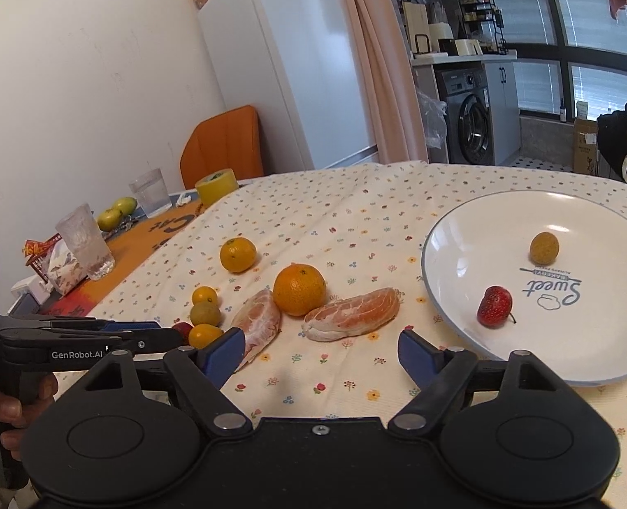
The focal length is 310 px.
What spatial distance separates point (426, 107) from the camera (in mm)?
1247

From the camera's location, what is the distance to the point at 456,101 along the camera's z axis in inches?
54.29

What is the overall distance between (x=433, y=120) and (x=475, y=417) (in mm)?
1500

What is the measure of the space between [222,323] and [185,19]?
1463 millimetres

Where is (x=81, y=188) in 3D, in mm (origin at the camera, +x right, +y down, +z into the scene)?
(-969, -277, 991)

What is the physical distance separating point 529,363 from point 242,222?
420 mm

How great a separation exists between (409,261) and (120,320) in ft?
1.091

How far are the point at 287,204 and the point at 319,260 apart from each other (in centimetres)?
18.0

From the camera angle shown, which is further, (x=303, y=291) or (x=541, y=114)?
(x=541, y=114)

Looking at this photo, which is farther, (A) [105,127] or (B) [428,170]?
(A) [105,127]

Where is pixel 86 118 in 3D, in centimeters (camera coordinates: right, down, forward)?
(-94.7, -56.8, 92.1)

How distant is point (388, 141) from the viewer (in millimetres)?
1169

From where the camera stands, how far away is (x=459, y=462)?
40mm

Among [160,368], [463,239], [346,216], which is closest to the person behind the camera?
[160,368]

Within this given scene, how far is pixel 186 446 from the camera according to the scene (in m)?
0.045

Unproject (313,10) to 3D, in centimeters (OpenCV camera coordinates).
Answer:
(-0.7, -86.0, 83.1)

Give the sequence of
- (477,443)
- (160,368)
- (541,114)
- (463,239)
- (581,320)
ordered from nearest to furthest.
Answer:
(477,443)
(160,368)
(581,320)
(463,239)
(541,114)

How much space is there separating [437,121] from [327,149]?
65.2 cm

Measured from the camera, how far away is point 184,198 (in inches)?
25.80

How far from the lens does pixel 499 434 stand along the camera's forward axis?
1.76 inches

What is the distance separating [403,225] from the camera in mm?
320

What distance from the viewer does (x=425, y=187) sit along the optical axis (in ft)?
1.248

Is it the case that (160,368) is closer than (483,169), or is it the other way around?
(160,368)
